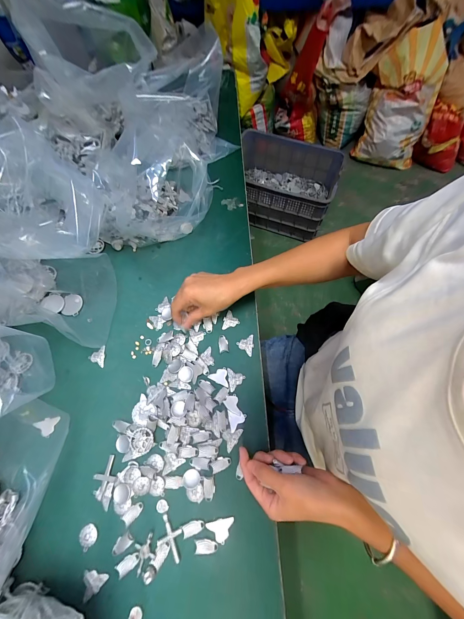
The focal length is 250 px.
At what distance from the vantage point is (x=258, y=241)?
4.807ft

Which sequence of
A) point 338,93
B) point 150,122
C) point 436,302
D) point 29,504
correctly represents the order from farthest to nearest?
point 338,93 > point 150,122 > point 29,504 > point 436,302

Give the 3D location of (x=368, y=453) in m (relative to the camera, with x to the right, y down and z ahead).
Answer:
(0.115, 0.121, 0.213)

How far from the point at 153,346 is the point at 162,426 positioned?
125mm

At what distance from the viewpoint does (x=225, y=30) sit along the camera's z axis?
1.25 meters

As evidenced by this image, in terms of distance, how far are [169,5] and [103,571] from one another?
1.98 m

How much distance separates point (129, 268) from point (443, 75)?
1.80 metres

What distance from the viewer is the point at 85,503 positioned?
34.9cm

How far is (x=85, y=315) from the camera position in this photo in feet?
1.46

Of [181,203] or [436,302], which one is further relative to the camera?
[181,203]

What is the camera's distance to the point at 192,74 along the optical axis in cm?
49.9

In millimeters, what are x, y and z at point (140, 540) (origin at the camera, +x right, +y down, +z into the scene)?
(-119, 301, 327)

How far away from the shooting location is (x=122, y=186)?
471 millimetres

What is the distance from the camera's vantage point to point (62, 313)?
0.45 metres

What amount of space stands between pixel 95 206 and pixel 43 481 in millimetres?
442

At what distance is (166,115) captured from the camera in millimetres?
499

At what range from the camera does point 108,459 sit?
0.36 m

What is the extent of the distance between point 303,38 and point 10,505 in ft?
7.35

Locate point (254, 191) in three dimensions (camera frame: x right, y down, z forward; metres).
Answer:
(0.108, -0.564, 1.213)

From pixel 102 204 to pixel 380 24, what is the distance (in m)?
1.72

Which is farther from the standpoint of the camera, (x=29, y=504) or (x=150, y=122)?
(x=150, y=122)

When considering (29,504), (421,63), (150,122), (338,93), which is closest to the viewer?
(29,504)
